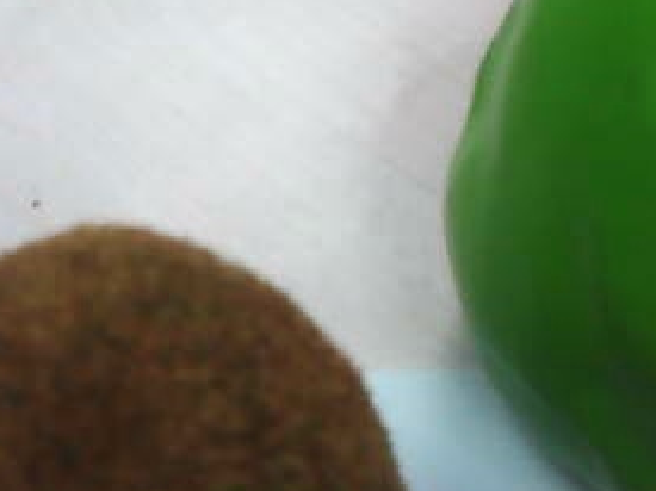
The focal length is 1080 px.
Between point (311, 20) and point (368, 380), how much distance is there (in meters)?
0.07

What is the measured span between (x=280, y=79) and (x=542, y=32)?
0.230 ft

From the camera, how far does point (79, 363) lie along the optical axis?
0.08 m

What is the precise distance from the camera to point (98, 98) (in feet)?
0.55

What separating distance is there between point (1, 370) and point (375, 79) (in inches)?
4.15

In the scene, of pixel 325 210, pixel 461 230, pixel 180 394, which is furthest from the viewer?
pixel 325 210

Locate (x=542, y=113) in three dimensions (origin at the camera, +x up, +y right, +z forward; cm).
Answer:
(1.3, 2.1, 10.9)

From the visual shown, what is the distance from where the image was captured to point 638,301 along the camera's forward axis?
4.02 inches

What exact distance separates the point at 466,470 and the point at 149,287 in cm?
5.9

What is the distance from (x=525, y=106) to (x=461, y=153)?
2.0 centimetres

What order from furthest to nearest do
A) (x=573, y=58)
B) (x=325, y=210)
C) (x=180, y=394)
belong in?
(x=325, y=210) → (x=573, y=58) → (x=180, y=394)

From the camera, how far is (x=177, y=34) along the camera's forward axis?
180 mm

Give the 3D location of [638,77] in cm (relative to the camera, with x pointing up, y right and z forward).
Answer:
(1.5, 2.7, 10.0)

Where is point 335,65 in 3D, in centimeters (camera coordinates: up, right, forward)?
(3.0, 0.1, 17.8)

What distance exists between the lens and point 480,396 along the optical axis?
0.14 meters

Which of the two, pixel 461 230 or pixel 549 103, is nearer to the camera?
pixel 549 103

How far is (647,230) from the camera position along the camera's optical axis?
0.326 ft

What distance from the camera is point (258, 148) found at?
0.17 m

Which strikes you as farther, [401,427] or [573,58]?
[401,427]

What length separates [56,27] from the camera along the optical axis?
17.9 centimetres

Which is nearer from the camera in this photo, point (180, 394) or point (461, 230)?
point (180, 394)

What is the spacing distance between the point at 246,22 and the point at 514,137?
8.2 cm

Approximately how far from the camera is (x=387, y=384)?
141 mm
